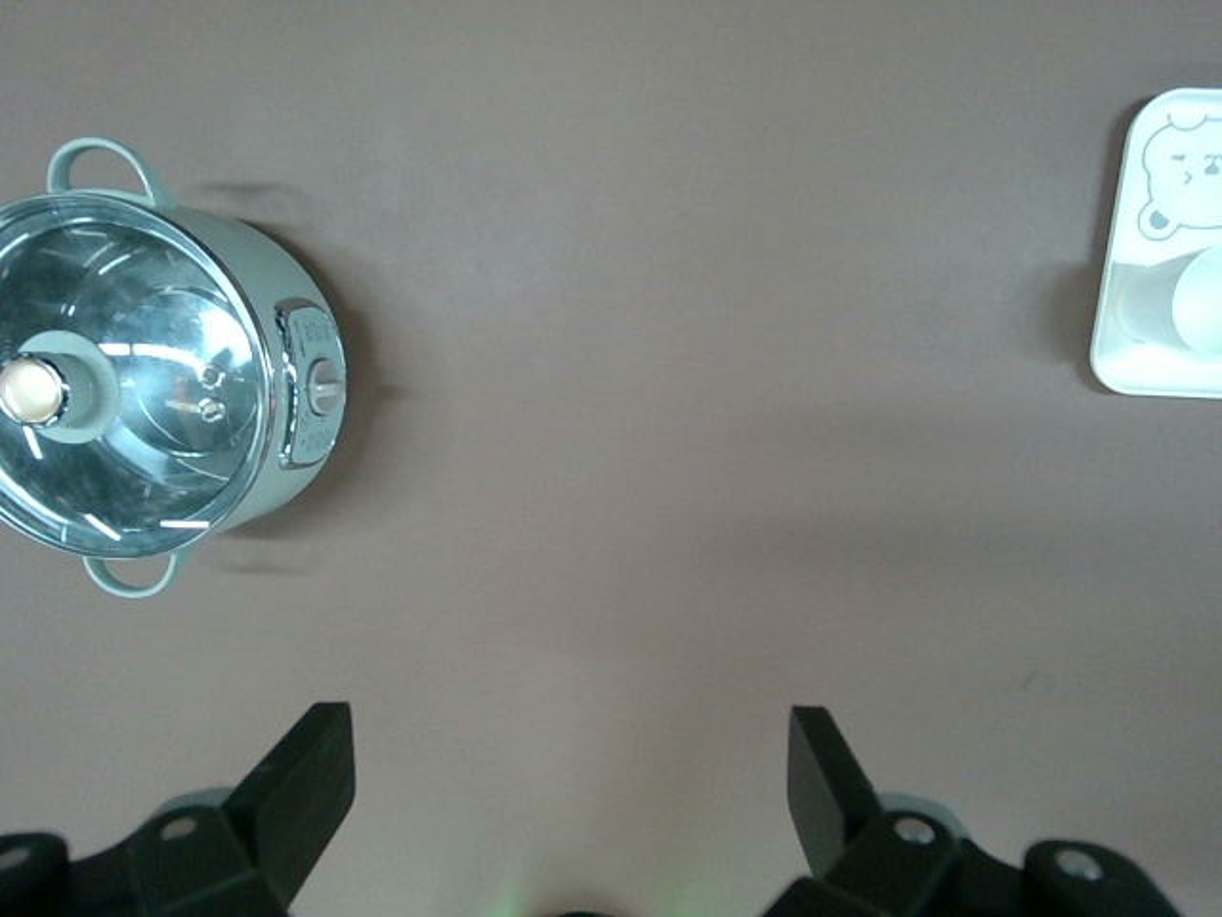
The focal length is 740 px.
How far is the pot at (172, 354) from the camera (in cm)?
51.8
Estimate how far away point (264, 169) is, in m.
0.586
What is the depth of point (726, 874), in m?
0.683
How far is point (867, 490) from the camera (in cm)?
60.9
